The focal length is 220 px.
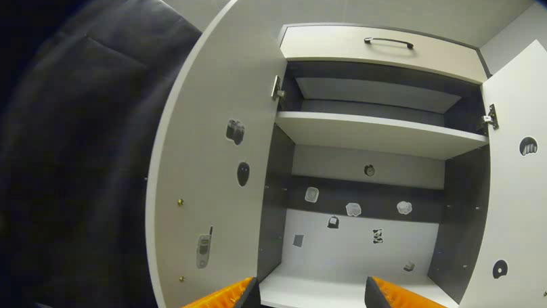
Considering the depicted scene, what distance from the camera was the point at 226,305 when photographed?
9.4 cm

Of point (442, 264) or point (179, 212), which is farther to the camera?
point (442, 264)

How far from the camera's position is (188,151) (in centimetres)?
21.1

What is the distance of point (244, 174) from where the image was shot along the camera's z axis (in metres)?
0.334

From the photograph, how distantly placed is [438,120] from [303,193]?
514mm

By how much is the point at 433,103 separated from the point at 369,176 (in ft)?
1.081

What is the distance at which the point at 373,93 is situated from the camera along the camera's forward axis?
1.830ft

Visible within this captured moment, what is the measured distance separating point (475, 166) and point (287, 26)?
0.612 meters

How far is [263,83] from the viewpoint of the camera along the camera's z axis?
366 millimetres

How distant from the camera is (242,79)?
295 mm

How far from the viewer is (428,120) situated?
55.2 centimetres

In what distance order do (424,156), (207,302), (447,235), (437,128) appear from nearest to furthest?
(207,302), (437,128), (447,235), (424,156)

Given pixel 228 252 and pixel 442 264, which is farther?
pixel 442 264

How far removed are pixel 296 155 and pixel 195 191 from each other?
472mm

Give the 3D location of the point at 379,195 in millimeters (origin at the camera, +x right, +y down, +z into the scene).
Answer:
(301, 129, 553)

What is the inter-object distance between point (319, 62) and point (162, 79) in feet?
1.727

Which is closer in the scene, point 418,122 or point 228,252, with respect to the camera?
point 228,252

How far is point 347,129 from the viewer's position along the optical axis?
0.460m

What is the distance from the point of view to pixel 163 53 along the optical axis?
0.612m

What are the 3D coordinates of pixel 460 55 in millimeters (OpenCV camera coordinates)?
(428, -312, 333)

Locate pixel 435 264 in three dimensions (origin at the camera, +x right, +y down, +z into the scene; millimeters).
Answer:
(448, 341, 403)

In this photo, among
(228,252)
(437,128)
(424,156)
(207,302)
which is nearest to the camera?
(207,302)

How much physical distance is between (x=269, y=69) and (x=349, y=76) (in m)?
0.227
